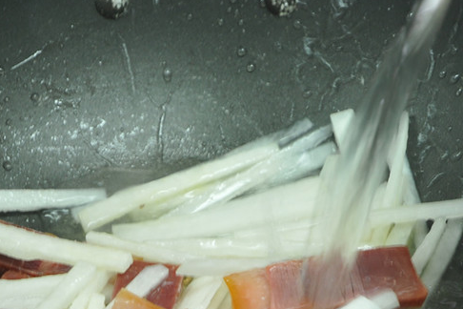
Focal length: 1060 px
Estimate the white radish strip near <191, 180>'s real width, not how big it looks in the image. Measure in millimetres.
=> roughly 9 millimeters
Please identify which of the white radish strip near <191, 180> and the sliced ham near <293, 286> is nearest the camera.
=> the sliced ham
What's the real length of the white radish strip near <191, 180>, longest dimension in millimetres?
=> roughly 89 millimeters
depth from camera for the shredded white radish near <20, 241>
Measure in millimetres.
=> roughly 354 millimeters
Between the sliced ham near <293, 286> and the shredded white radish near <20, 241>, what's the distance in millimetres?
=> roughly 93 millimeters
